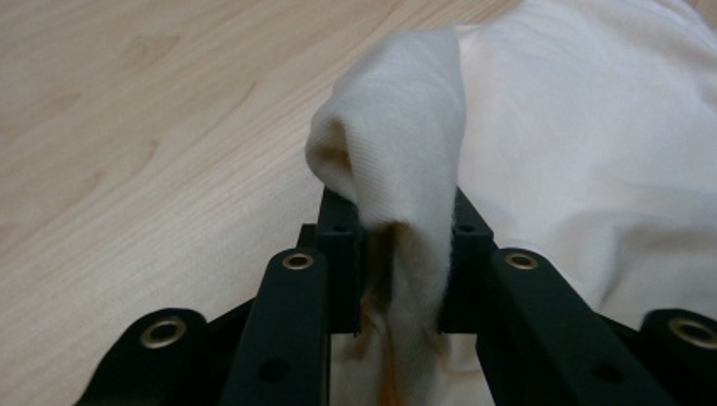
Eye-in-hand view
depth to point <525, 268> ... 0.072 m
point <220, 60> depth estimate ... 0.226 m
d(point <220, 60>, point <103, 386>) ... 0.215 m
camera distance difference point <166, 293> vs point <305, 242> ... 0.081 m
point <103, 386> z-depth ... 0.051 m
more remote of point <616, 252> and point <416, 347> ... point <616, 252>
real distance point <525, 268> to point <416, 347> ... 0.036 m
